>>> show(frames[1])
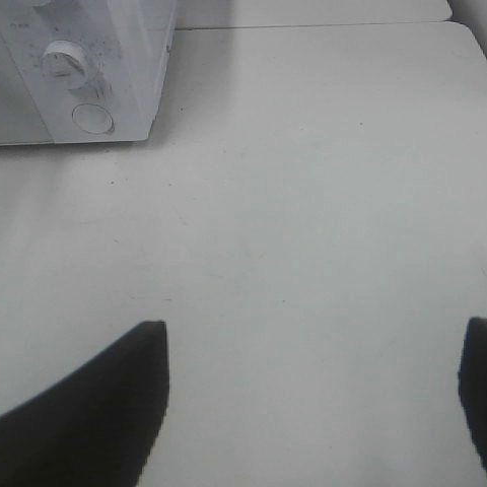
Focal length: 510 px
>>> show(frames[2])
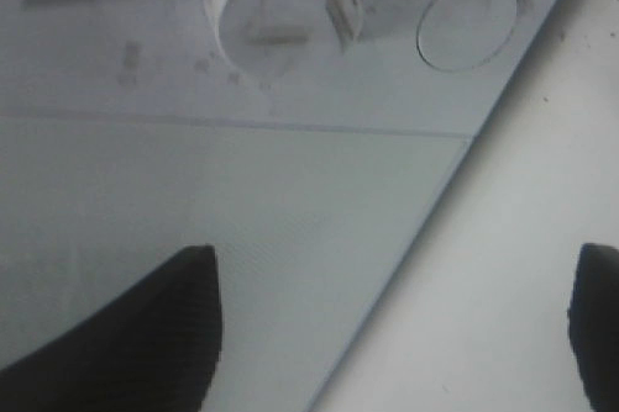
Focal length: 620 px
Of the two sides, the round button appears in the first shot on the left.
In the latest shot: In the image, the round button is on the right.
